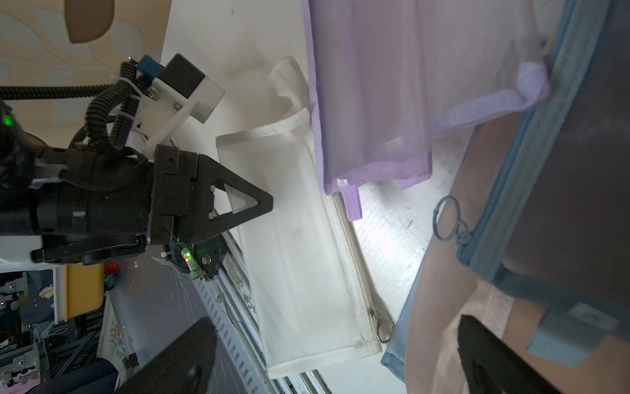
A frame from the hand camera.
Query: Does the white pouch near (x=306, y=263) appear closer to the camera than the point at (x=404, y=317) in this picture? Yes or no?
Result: no
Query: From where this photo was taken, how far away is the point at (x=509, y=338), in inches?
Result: 4.9
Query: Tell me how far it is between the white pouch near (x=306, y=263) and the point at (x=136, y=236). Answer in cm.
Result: 13.9
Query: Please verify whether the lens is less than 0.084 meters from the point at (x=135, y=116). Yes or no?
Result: no
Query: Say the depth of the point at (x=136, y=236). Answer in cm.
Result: 19.7
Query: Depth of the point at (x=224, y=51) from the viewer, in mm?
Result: 340
